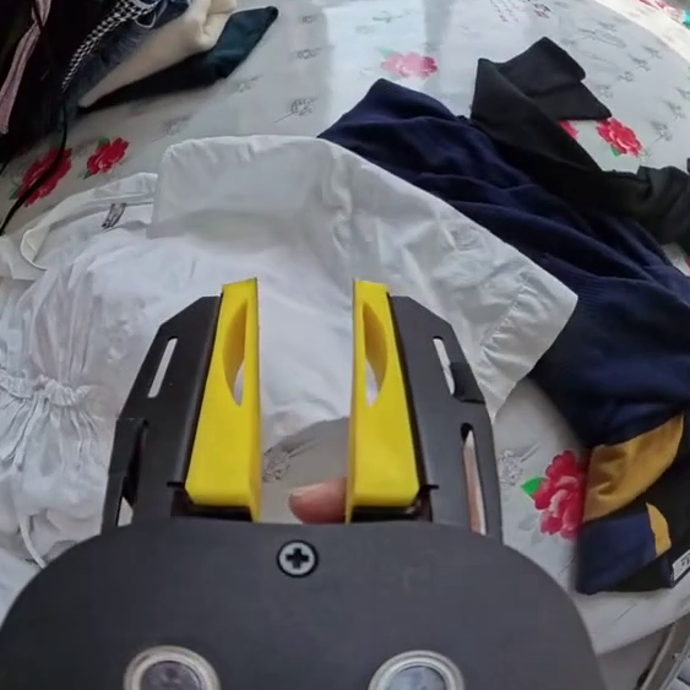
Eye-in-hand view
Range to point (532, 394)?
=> 331 mm
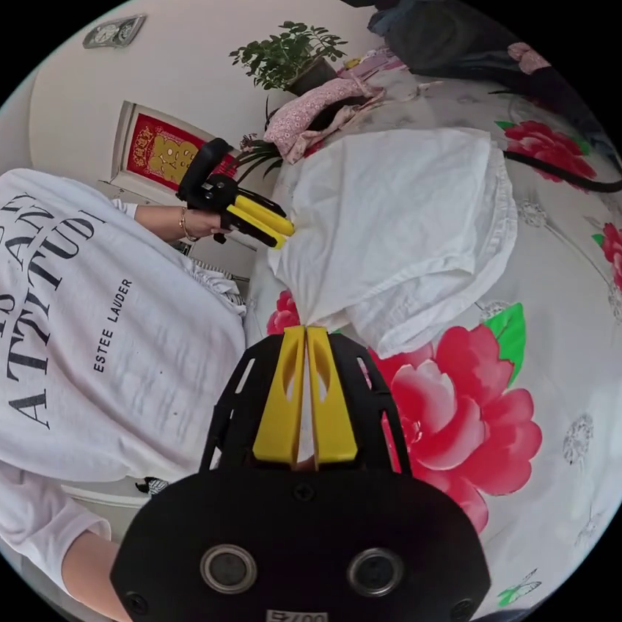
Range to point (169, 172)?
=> 1702 mm
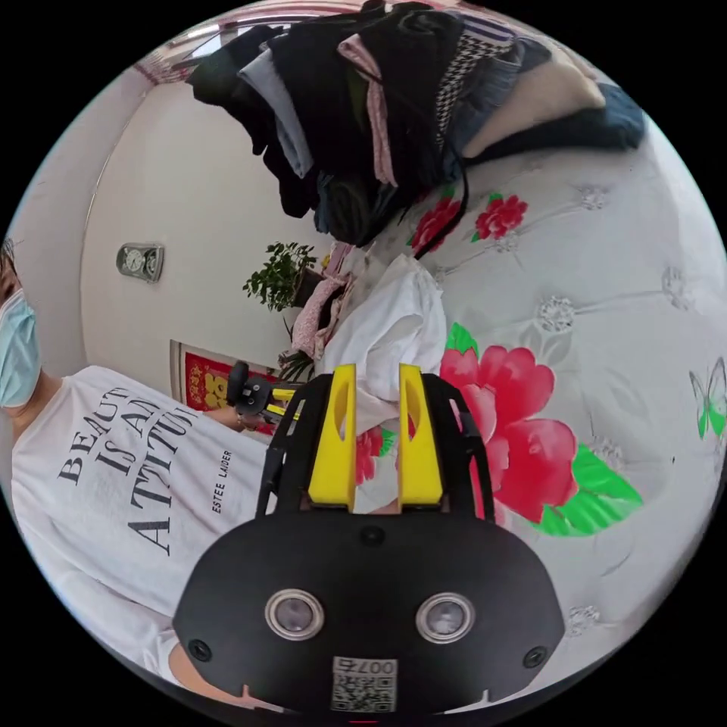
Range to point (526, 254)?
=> 186 mm
